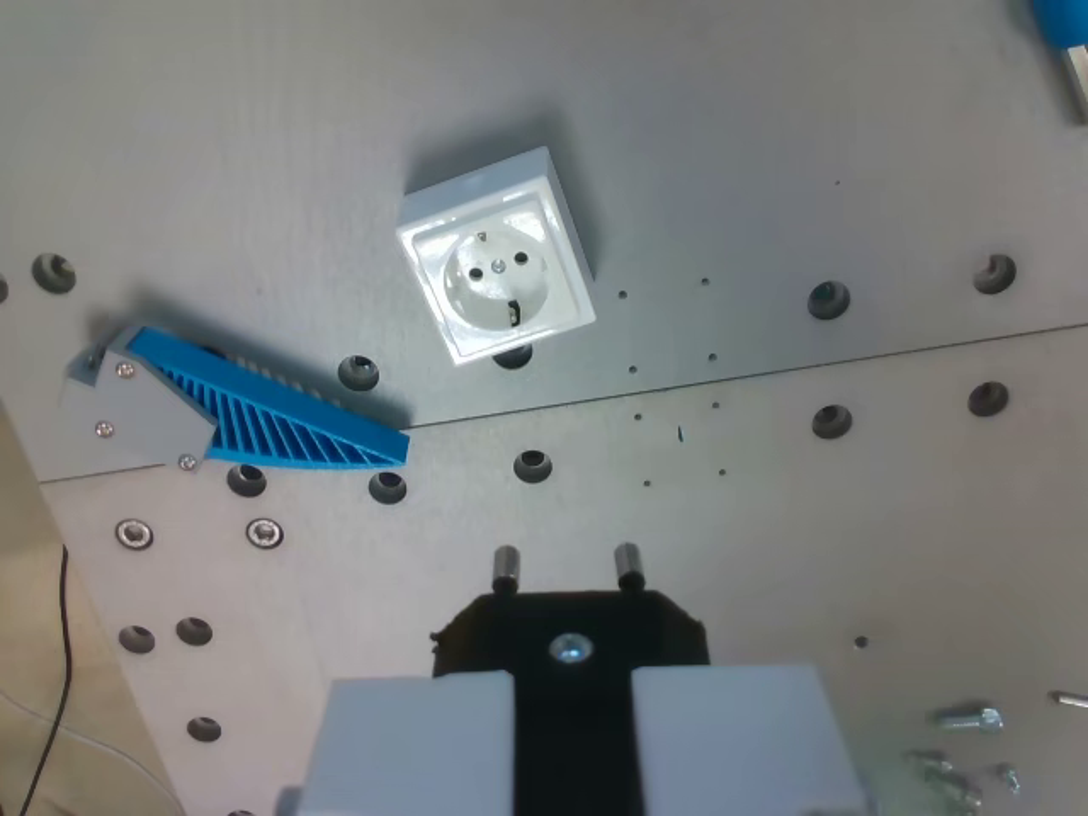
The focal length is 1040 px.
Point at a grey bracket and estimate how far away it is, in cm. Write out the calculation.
Location: (119, 400)
Opposite edges: (79, 355), (170, 463)
Size in the image = sqrt((170 - 79)^2 + (463 - 355)^2) = 141 px
True size: about 5.8 cm
Distance = focal length * true size / size in the image = 1040 * 5.8 / 141 = 42.8 cm
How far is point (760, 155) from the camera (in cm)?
42.5
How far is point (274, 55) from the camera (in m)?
0.405
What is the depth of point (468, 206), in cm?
38.8
